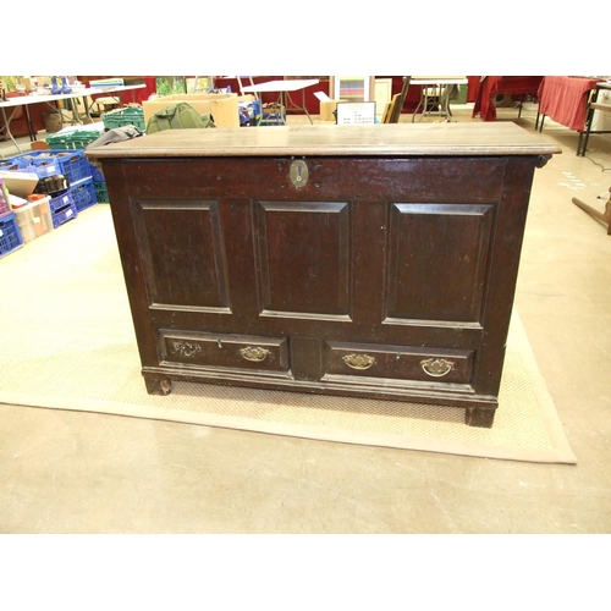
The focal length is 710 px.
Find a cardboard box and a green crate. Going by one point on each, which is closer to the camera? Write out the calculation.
Cardboard box: pixel (202, 105), depth ≈ 368.0 cm
Green crate: pixel (73, 138), depth ≈ 439.6 cm
Compare the depths: 368.0 < 439.6
Closer to the camera: cardboard box
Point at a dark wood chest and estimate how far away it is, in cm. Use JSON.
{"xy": [326, 256], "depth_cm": 229.5}
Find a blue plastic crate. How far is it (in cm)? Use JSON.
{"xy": [56, 164], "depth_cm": 389.0}
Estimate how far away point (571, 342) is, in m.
2.740
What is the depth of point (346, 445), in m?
2.375
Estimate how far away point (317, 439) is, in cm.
239.0
